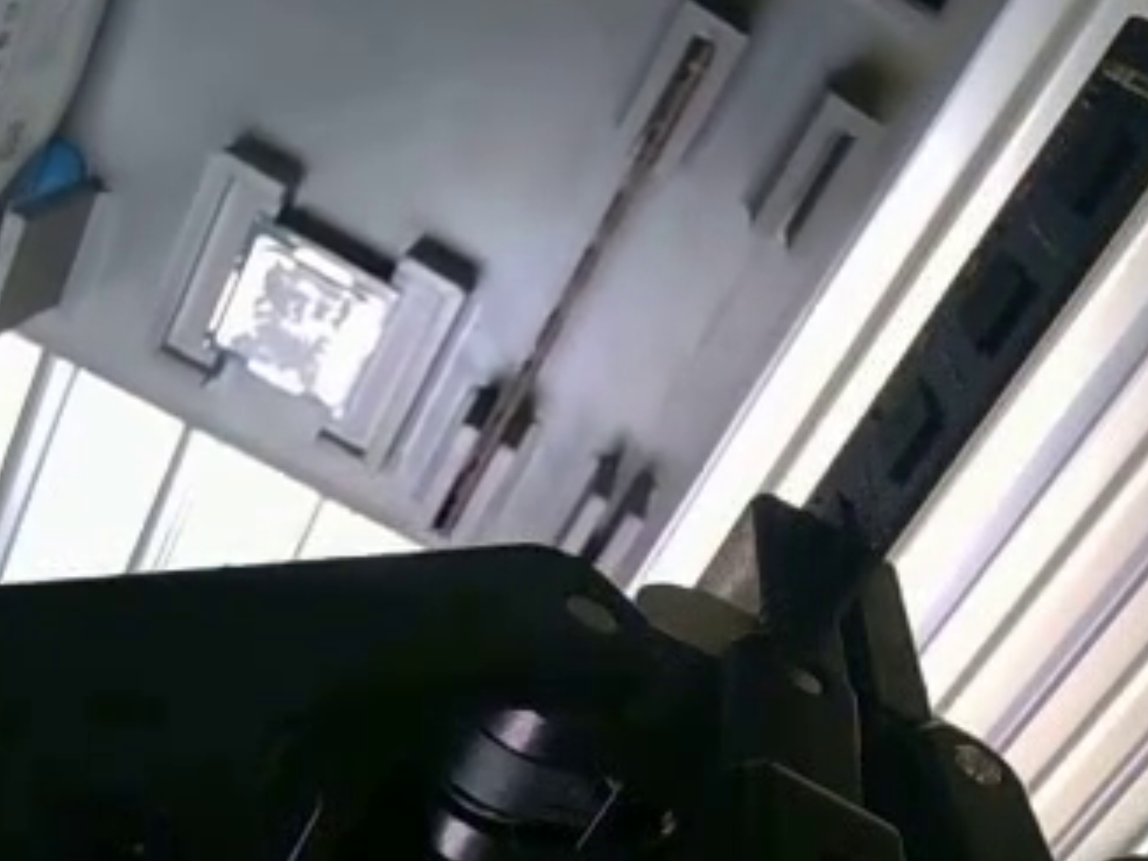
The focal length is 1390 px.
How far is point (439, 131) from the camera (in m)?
0.323
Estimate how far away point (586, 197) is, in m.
0.331
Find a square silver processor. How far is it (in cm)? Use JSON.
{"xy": [306, 316], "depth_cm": 33.3}
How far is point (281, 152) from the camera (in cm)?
32.5
